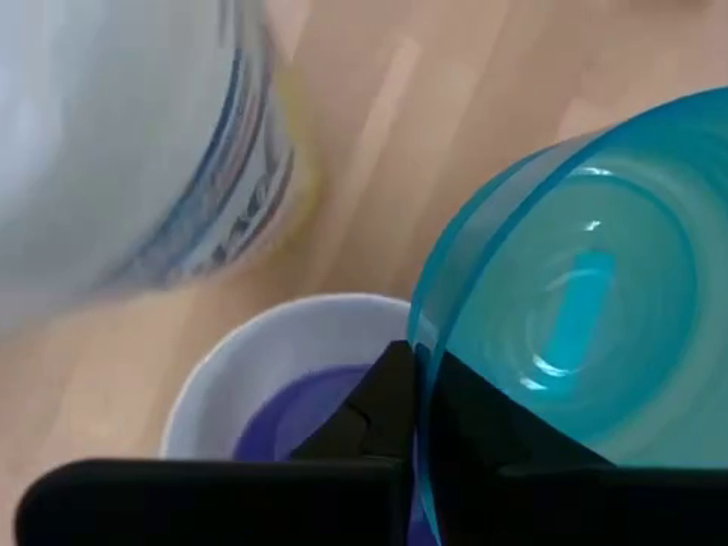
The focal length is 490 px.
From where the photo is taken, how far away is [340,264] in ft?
0.844

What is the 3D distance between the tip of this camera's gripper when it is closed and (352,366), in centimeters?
13.2

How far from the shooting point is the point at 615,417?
14.8 centimetres

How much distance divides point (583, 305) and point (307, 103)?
0.173 m

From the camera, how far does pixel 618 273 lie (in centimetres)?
14.3

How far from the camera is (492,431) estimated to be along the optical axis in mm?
66

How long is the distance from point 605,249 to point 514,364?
0.042m

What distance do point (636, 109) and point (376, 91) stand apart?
0.445 ft

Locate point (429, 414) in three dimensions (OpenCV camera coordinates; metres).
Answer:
(0.012, 0.025, 0.086)

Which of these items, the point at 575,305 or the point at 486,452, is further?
the point at 575,305

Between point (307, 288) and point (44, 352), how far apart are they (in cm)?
14.4

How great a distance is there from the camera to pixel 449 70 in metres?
0.253

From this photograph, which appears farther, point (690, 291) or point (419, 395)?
point (690, 291)

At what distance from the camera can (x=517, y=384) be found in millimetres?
146

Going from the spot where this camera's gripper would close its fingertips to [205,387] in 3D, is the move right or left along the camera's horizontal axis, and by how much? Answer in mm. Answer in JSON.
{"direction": "left", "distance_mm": 79}

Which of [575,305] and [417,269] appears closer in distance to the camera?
[575,305]

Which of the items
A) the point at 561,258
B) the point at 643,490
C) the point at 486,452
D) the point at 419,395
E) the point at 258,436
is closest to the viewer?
the point at 643,490

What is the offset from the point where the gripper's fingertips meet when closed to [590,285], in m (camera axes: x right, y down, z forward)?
(0.056, -0.016, 0.034)

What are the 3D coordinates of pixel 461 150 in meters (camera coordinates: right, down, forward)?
(0.051, -0.063, 0.255)

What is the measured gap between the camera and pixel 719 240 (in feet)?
0.449

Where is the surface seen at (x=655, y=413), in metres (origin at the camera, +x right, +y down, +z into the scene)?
(0.089, 0.043, 0.147)

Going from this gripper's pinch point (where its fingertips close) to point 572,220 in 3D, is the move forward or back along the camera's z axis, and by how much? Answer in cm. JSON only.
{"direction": "forward", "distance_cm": 2.6}

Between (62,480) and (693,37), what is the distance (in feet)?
1.058

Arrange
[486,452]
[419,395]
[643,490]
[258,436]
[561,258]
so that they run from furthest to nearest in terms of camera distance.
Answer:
1. [258,436]
2. [561,258]
3. [419,395]
4. [486,452]
5. [643,490]

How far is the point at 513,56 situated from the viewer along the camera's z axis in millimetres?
253

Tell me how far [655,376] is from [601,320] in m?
0.025

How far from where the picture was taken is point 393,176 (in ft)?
0.837
